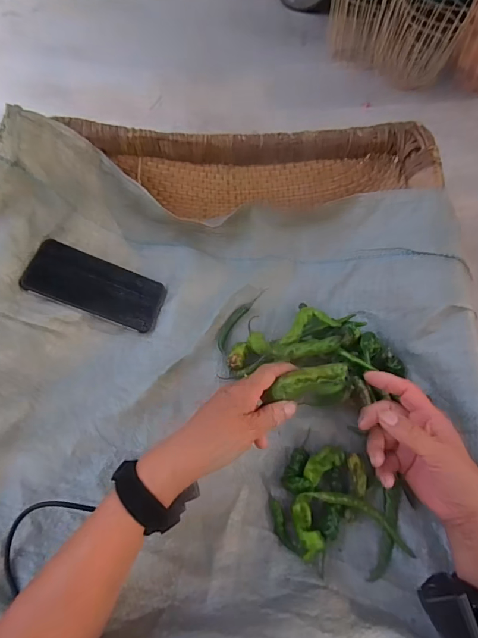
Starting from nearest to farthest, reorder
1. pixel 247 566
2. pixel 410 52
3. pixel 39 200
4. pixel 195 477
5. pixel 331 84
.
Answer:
pixel 195 477 < pixel 247 566 < pixel 39 200 < pixel 410 52 < pixel 331 84

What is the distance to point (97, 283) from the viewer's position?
6.984 feet

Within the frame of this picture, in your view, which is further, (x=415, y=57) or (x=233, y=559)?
(x=415, y=57)

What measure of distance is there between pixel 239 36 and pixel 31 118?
2.170m

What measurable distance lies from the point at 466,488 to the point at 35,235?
0.563 m

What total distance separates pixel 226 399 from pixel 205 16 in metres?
2.719

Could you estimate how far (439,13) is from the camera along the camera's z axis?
170.5 cm

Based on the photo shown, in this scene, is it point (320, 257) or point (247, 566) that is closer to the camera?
point (247, 566)

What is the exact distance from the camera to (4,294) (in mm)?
471

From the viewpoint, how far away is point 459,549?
0.348m

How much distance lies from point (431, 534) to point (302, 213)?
1.391 ft

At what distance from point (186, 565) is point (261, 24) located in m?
2.709

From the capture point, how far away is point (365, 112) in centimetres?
171.8

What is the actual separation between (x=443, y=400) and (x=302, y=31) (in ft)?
8.081

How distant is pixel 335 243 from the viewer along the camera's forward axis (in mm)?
563

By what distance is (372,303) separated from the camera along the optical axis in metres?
0.519

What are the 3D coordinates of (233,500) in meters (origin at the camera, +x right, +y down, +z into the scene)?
(-0.006, 0.195, 0.423)

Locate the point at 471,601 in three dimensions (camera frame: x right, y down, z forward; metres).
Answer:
(0.181, 0.219, 0.305)

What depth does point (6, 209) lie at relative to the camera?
0.507 m

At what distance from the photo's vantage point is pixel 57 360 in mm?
496

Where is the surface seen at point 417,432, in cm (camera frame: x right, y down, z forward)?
(15.8, 10.1, 34.8)

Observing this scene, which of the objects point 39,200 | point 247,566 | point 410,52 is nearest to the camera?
point 247,566

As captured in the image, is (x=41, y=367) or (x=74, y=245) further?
(x=74, y=245)
